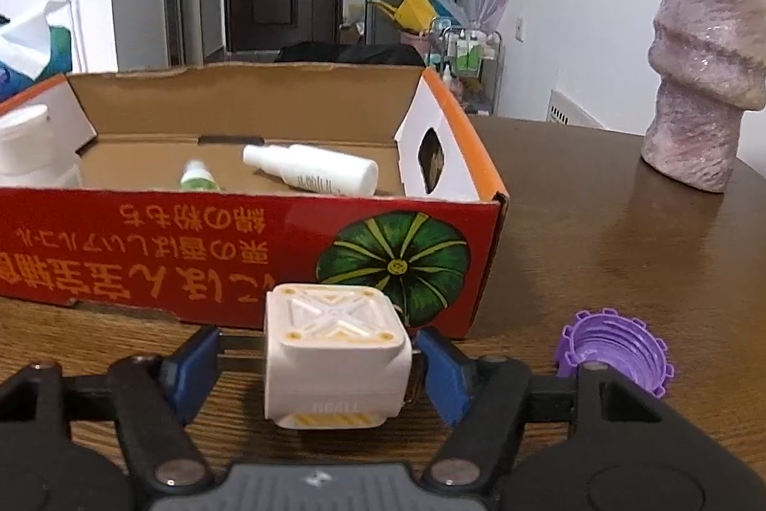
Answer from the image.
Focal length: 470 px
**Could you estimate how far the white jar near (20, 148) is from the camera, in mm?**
236

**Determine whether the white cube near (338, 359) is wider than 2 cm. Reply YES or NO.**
YES

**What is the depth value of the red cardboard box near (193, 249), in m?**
0.176

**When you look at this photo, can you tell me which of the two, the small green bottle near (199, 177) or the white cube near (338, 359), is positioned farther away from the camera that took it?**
small green bottle

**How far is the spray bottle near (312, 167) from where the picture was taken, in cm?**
29.2

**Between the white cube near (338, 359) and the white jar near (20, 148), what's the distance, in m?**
0.236

